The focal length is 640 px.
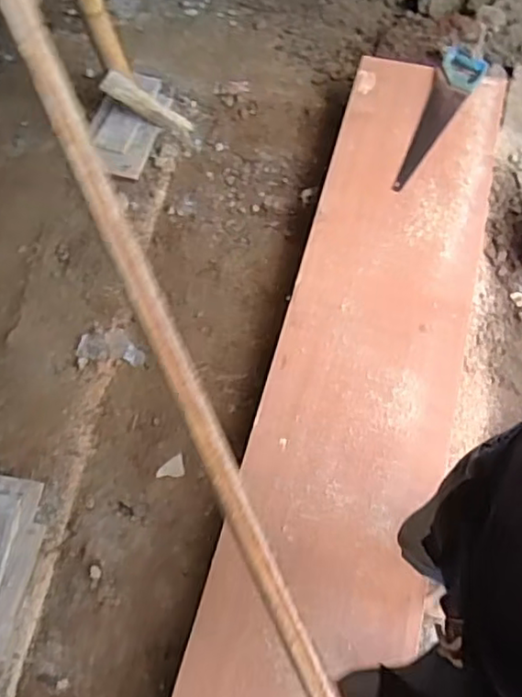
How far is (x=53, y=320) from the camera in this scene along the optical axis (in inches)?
64.89

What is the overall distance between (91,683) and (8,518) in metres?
0.371

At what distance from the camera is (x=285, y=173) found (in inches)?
68.68

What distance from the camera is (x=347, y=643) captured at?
1182mm

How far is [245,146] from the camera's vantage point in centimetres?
179.1

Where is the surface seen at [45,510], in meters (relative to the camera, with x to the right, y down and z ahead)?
(-0.445, 0.336, 1.455)

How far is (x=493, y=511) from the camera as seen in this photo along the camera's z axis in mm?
441

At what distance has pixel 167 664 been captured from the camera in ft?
4.385

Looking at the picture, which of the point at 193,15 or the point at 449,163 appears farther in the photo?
the point at 193,15

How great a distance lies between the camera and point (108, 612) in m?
1.390

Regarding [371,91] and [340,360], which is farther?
[371,91]

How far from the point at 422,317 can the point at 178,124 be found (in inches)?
35.11

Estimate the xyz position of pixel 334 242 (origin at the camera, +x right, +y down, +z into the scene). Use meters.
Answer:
(0.185, -0.258, 1.495)

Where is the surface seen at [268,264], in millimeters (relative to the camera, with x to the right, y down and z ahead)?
(30, -221, 1625)

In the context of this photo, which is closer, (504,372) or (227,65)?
(504,372)

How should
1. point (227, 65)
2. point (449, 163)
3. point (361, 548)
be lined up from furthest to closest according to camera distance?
1. point (227, 65)
2. point (449, 163)
3. point (361, 548)

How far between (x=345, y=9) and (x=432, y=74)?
58.9 cm

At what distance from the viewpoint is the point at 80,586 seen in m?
1.419

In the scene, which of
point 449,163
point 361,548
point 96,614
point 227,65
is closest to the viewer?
point 361,548

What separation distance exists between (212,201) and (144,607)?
99.3 cm

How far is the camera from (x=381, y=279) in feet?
4.789

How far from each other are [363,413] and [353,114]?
85.0 cm

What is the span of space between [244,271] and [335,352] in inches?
14.21
